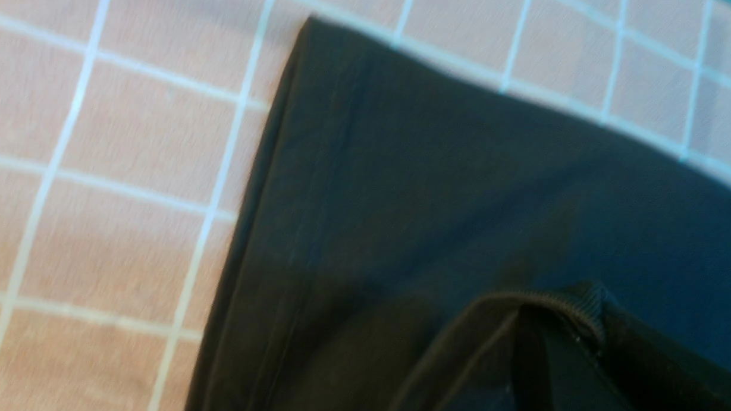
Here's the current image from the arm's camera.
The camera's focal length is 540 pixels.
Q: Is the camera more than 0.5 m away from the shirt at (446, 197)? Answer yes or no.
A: no
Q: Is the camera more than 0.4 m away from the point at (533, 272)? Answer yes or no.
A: no
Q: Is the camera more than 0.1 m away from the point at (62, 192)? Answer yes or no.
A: yes
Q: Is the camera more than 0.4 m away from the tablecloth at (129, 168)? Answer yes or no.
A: no
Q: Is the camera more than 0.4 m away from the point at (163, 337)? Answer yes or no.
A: no
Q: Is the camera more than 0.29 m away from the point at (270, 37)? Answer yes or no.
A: no
